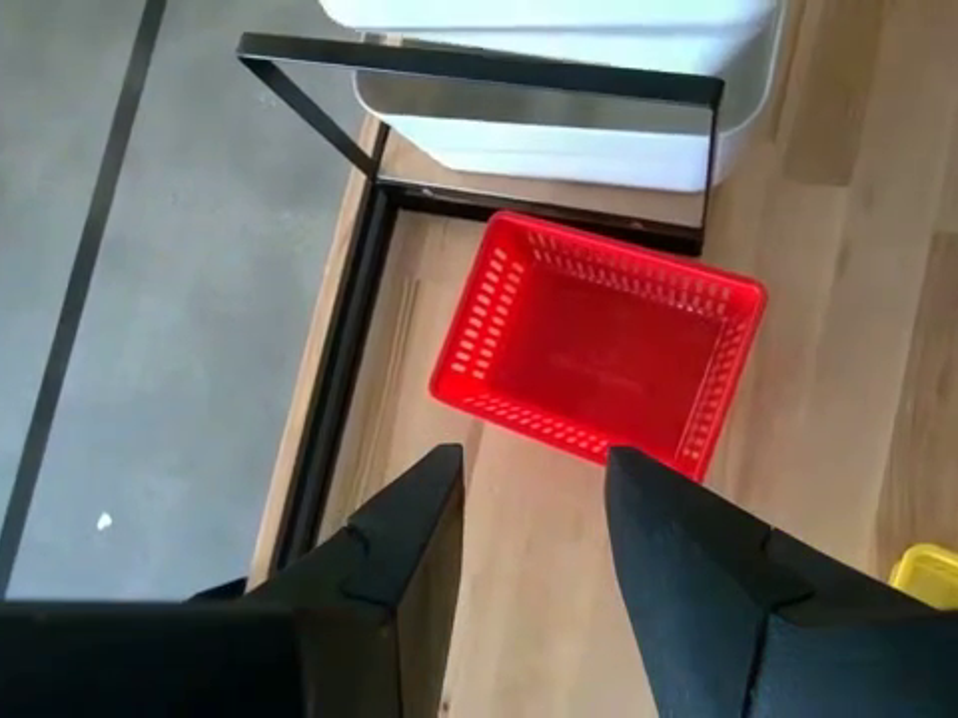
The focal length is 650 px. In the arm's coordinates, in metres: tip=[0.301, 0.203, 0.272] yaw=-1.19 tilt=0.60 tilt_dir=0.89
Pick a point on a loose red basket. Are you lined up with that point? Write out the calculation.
Loose red basket: at (599, 373)
Spot straight below the gripper: (664, 474)
Gap right in the image ~ -0.035 m
Gap up in the image ~ 0.060 m
Image right, in the arm's axes = (cos(yaw), sin(yaw)) = (cos(-1.19), sin(-1.19)) = (0.372, -0.928)
Image up, in the arm's axes = (-sin(yaw), cos(yaw)) = (0.928, 0.372)
Move = gap right * image right + gap up * image up = -0.035 * (0.372, -0.928) + 0.060 * (0.928, 0.372) = (0.043, 0.055) m
New position = tip + move = (0.301, 0.203) + (0.043, 0.055) = (0.344, 0.258) m
Distance to move = sqrt(0.043**2 + 0.055**2) = 0.070 m
Lined up (within 0.02 m)? 0.070 >= 0.02, so no
